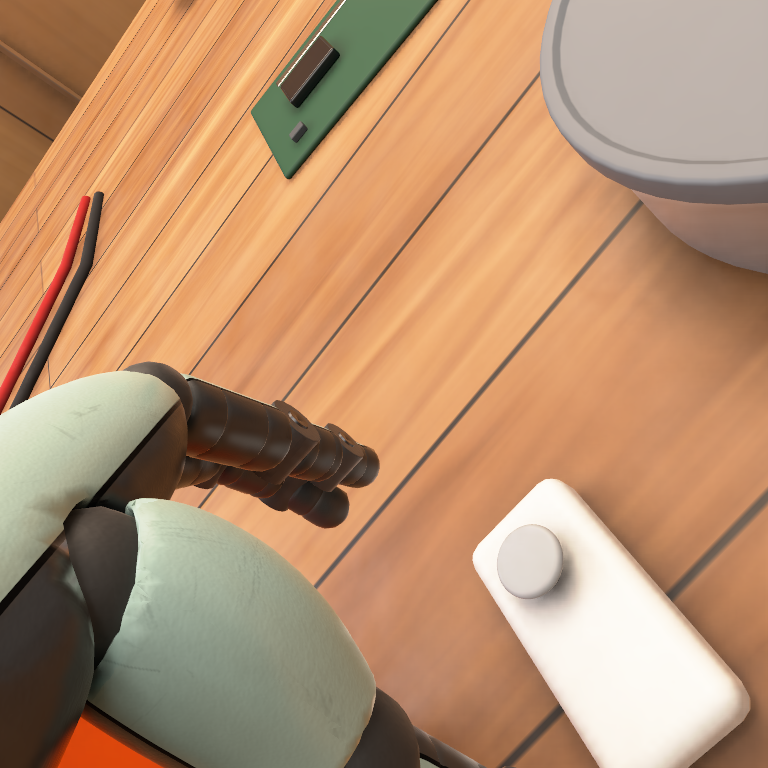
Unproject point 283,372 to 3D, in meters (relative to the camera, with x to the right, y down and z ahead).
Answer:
(-0.051, -0.006, 0.359)

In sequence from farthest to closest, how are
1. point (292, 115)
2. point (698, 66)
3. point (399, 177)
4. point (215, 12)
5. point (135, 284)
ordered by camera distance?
point (215, 12) > point (135, 284) > point (292, 115) > point (399, 177) > point (698, 66)

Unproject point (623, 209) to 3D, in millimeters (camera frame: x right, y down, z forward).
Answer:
(84, -61, 248)

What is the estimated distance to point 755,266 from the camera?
19.9cm

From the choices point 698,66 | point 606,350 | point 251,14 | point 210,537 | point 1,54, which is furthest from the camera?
point 1,54

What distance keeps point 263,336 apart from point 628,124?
0.800ft

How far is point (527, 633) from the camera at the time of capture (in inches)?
7.42

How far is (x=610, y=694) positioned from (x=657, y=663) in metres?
0.01

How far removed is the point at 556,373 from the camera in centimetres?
23.8

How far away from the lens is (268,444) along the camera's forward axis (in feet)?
0.46

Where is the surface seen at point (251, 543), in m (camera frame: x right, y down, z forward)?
(-0.015, 0.019, 0.082)

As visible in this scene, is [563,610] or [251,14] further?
[251,14]

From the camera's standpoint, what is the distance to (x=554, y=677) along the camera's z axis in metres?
0.18

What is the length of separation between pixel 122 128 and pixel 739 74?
2.644 ft

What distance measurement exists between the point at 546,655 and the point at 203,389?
0.379 feet

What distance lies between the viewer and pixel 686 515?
188 millimetres

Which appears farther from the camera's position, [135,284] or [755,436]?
[135,284]

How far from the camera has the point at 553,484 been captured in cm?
20.4

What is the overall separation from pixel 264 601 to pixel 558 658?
0.13 meters

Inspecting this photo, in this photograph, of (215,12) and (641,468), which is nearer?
(641,468)

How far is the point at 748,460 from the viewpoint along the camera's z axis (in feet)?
0.60

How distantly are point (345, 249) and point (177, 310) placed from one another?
0.17 meters

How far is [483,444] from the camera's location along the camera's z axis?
24.7 centimetres
